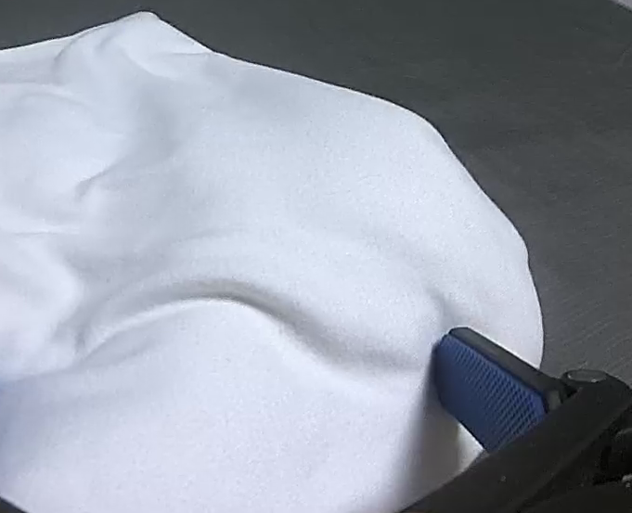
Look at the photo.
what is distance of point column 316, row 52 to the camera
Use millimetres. ~356 mm
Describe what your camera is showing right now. A rumpled piece of white fabric lies spread on a dark grey surface, with a black gripper finger with a blue textured pad reaching in at the lower right.
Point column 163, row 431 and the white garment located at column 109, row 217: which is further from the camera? The white garment located at column 109, row 217
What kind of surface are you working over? It is a flat, dark grey surface.
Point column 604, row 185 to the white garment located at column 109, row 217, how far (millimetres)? ~218 mm
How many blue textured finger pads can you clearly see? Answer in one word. One
